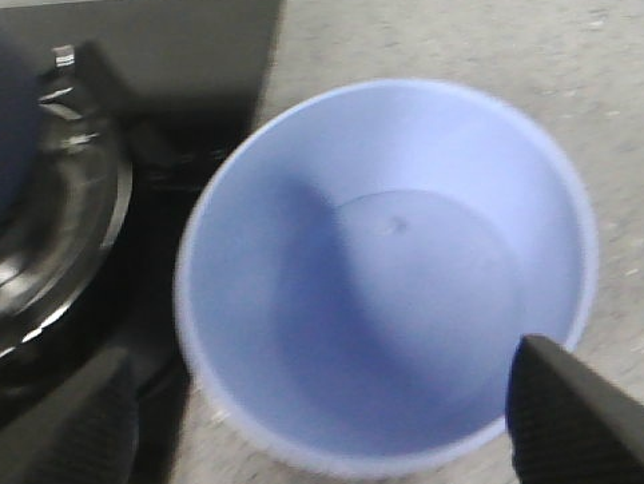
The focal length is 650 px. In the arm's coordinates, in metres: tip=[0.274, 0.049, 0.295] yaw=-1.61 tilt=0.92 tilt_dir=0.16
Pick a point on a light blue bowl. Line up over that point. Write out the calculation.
Light blue bowl: at (376, 249)
Going straight down, the gripper lands at: (407, 472)
Offset right in the picture ≈ -0.013 m
Offset up in the picture ≈ 0.105 m
Picture right, in the arm's axes = (cos(yaw), sin(yaw)) = (cos(-1.61), sin(-1.61)) = (-0.039, -0.999)
Picture up, in the arm's axes = (-sin(yaw), cos(yaw)) = (0.999, -0.039)
Move = offset right × picture right + offset up × picture up = -0.013 × (-0.039, -0.999) + 0.105 × (0.999, -0.039) = (0.105, 0.009) m
New position = tip + move = (0.274, 0.049) + (0.105, 0.009) = (0.379, 0.058) m
Length of the move = √(0.105² + 0.009²) = 0.105 m
Already lined up (within 0.02 m)? 0.105 ≥ 0.02, so no
